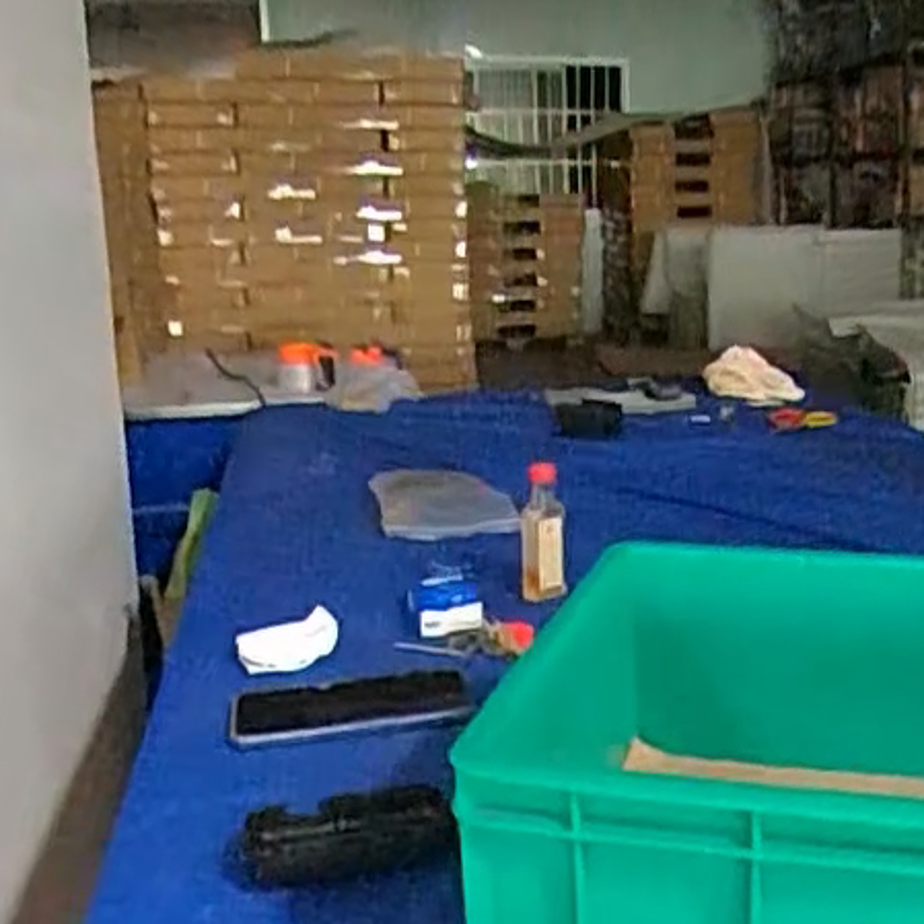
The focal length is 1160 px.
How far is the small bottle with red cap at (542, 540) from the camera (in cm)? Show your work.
Opposite edges: (539, 460), (542, 602)
Actual size ≈ 12.9 cm
Size in pixels = √((542 − 539)² + (602 − 460)²) = 142 px
Depth = focal length × actual size ÷ size in pixels = 1160 × 12.9 ÷ 142 = 105.4 cm
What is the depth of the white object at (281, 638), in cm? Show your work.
Opposite edges: (238, 662), (339, 626)
Actual size ≈ 8.4 cm
Size in pixels = √((339 − 238)² + (662 − 626)²) = 107 px
Depth = focal length × actual size ÷ size in pixels = 1160 × 8.4 ÷ 107 = 91.1 cm
